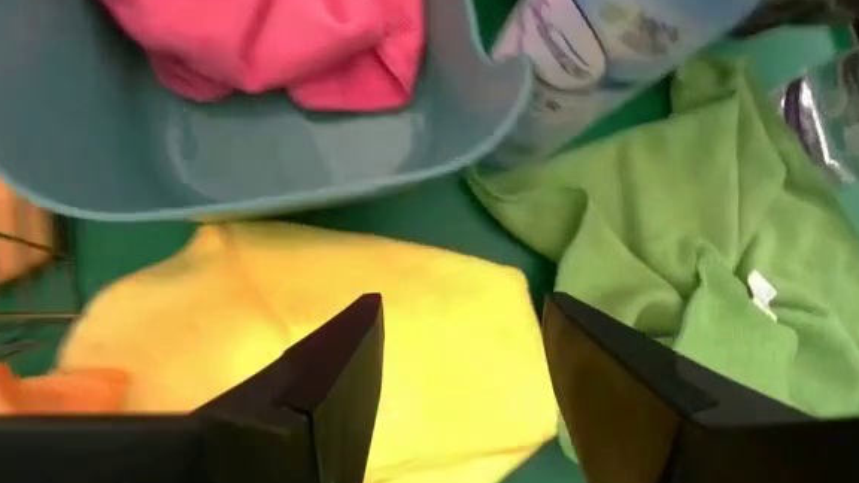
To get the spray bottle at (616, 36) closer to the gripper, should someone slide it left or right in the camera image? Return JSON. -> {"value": "left"}
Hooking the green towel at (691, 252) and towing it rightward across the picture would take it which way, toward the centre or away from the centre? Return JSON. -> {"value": "away from the centre"}
